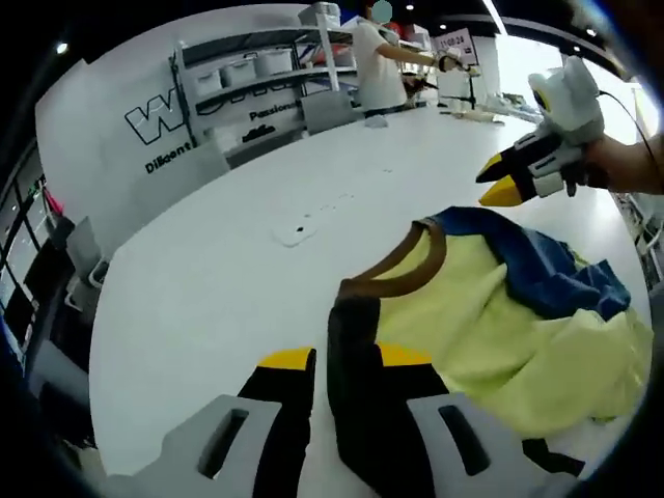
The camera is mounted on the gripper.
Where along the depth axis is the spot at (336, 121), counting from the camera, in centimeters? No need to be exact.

Depth: 193cm.

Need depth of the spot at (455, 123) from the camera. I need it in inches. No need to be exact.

Maybe 30in.

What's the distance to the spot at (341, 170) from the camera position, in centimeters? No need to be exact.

That's 46cm.

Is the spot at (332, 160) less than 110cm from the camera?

yes

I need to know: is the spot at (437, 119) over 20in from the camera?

yes

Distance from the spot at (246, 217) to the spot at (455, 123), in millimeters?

approx 954mm

